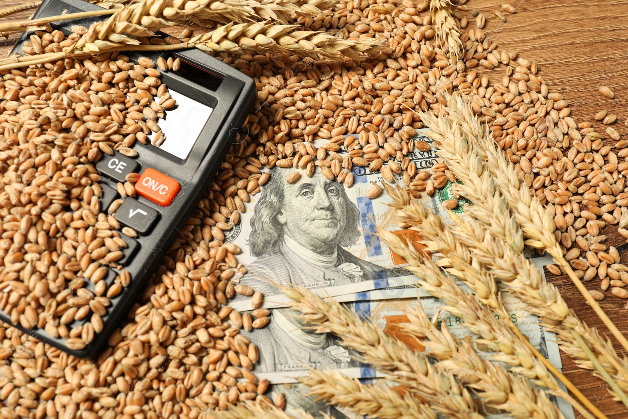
[INFO] length of the calculator button @ (136, 215) (centimeters): 1.2
[INFO] the orange on/c button @ (157, 187) size along longest axis (centimeters): 1.3
[INFO] the orange on/c button @ (157, 187) ↔ the calculator display screen @ (183, 125) distance (centimeters): 2.3
